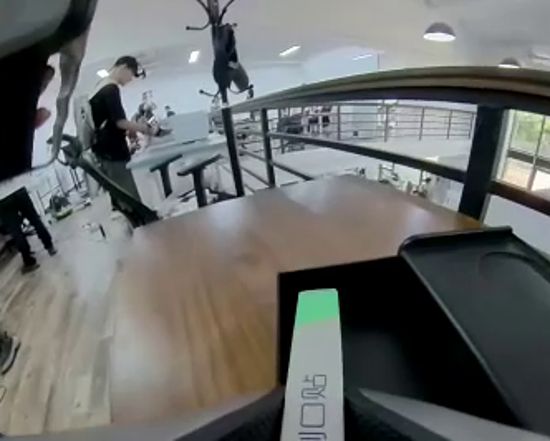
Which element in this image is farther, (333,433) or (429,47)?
(429,47)

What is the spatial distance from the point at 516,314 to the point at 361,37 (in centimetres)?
512.2

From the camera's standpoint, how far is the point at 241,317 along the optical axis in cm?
26.0

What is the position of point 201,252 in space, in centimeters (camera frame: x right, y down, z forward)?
(-12.0, 5.0, 40.7)

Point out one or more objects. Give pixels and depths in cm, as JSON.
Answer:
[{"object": "open lid", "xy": [549, 334], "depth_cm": 9.4}, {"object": "small package", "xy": [312, 408], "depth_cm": 7.9}]

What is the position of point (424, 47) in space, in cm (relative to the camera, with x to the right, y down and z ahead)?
(254.6, -333.1, 378.6)

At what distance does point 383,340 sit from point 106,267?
2428mm

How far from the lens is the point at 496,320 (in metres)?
0.119

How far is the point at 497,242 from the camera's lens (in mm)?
196

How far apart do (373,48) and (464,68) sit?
4.792 metres

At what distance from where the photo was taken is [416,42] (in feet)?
12.389

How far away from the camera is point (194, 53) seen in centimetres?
413.1

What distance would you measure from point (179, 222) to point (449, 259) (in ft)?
1.664

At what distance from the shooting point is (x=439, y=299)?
5.96 inches

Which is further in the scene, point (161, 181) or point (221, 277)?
point (161, 181)

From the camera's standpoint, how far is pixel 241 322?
0.253m

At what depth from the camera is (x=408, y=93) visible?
0.550 metres
